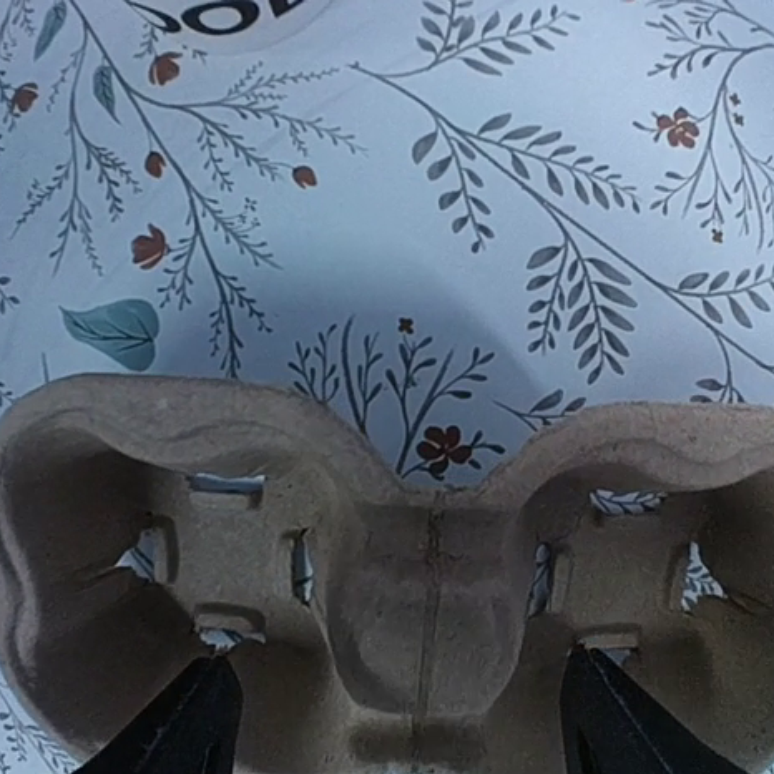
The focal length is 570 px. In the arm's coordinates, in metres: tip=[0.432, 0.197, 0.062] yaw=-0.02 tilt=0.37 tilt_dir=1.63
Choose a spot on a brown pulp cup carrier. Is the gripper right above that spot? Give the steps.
Brown pulp cup carrier: pixel (414, 665)
Where the gripper would land: (398, 659)
Error right in the image ≈ 0.003 m
Error up in the image ≈ -0.002 m
Image right, in the arm's axes = (cos(yaw), sin(yaw)) = (cos(-0.02), sin(-0.02)) = (1.000, -0.020)
Image up, in the arm's axes = (-sin(yaw), cos(yaw)) = (0.020, 1.000)
Move = error right · image right + error up · image up = 0.003 · (1.000, -0.020) + (-0.002) · (0.020, 1.000) = (0.003, -0.002) m
Goal = tip + move = (0.432, 0.197) + (0.003, -0.002) = (0.435, 0.195) m
Distance to move = √(0.003² + (-0.002)²) = 0.004 m
Lined up (within 0.02 m)? 0.004 < 0.02, so yes
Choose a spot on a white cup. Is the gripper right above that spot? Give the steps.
White cup: pixel (223, 25)
Where the gripper would land: (398, 659)
Error right in the image ≈ -0.042 m
Error up in the image ≈ 0.144 m
Image right, in the arm's axes = (cos(yaw), sin(yaw)) = (cos(-0.02), sin(-0.02)) = (1.000, -0.020)
Image up, in the arm's axes = (-sin(yaw), cos(yaw)) = (0.020, 1.000)
Move = error right · image right + error up · image up = -0.042 · (1.000, -0.020) + 0.144 · (0.020, 1.000) = (-0.039, 0.145) m
Goal = tip + move = (0.432, 0.197) + (-0.039, 0.145) = (0.393, 0.342) m
Distance to move = √((-0.039)² + 0.145²) = 0.150 m
Lined up (within 0.02 m)? 0.150 ≥ 0.02, so no
